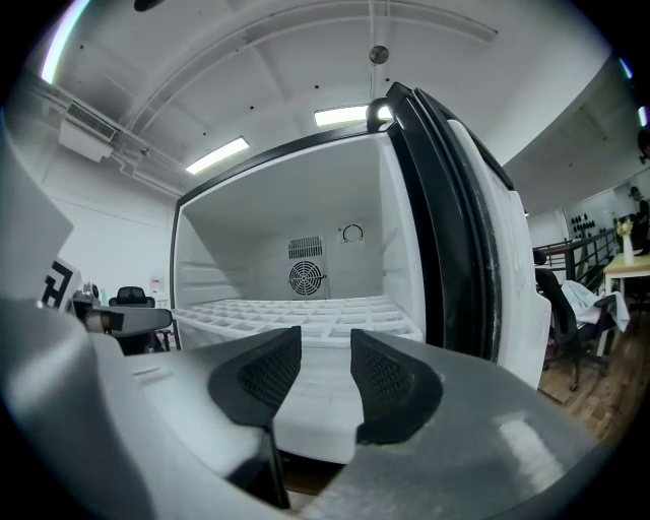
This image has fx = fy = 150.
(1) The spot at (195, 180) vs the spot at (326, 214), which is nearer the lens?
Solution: spot at (326, 214)
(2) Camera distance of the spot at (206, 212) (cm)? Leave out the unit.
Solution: 24.7
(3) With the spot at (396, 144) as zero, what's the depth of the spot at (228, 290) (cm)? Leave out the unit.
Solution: 19.1
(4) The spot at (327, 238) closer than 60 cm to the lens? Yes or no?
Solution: Yes
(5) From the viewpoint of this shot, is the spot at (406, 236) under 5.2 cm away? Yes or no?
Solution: No
